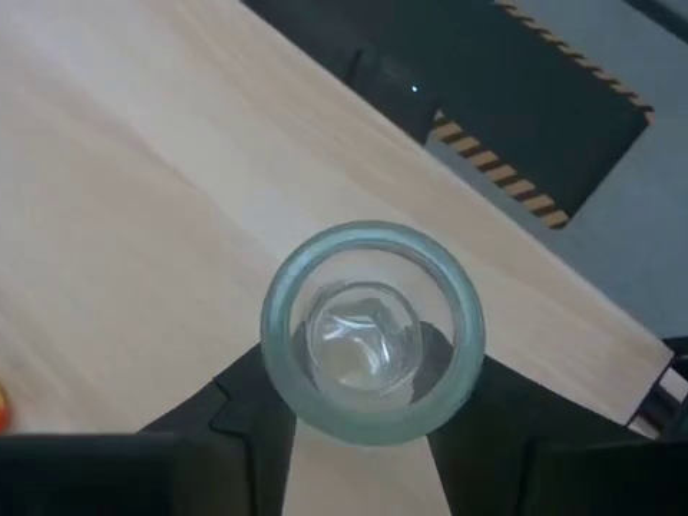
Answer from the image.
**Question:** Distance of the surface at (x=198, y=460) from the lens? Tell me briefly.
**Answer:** Around 3.9 cm.

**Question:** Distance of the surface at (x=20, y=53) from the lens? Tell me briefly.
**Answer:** Around 22.8 cm.

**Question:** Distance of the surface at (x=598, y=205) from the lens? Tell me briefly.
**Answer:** Around 135.1 cm.

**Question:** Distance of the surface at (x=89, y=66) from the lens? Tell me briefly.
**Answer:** Around 22.9 cm.

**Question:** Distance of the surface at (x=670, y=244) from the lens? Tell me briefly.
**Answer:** Around 133.9 cm.

